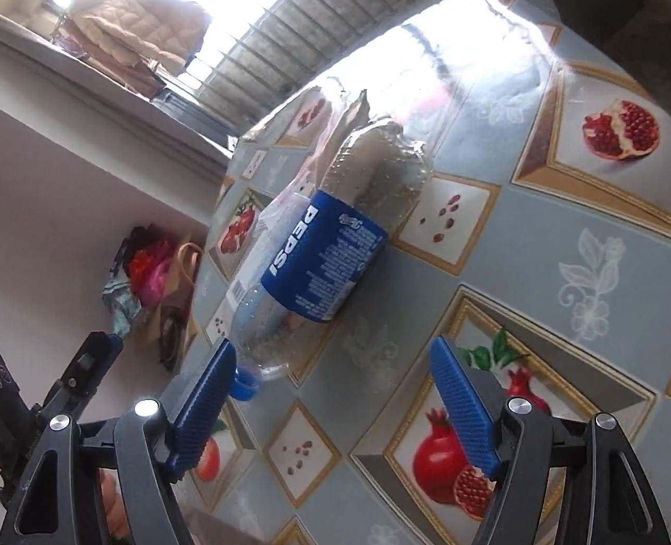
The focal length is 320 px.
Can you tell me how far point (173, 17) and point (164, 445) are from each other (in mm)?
2029

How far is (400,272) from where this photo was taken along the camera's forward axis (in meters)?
0.218

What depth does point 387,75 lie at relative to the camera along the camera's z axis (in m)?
0.330

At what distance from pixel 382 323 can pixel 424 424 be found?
0.245 feet

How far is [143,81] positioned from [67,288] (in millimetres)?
1152

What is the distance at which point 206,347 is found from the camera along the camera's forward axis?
0.376 m

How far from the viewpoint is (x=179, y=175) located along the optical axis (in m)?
1.211

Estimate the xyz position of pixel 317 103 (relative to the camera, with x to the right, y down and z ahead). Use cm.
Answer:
(-2.7, -25.3, 43.8)

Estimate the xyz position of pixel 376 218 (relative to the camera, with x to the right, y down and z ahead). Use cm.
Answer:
(2.7, -3.6, 20.9)

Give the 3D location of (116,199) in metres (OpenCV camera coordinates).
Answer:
(-0.864, -0.280, 1.033)

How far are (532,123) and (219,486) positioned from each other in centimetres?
41.6

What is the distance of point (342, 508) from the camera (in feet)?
0.554

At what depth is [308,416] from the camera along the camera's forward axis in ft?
0.733

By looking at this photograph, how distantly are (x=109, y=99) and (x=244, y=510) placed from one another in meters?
1.417

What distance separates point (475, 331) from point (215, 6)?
7.643ft

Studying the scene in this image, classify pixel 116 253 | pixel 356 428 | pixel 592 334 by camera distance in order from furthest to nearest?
pixel 116 253 → pixel 356 428 → pixel 592 334

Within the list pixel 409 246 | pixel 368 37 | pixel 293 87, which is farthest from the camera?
pixel 293 87

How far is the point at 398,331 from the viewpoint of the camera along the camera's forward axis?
0.657 ft

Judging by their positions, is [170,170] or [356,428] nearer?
[356,428]

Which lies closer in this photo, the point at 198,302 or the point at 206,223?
the point at 198,302

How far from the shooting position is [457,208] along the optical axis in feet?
0.661

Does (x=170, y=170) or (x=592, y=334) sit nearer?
(x=592, y=334)

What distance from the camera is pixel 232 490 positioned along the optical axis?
24.4cm
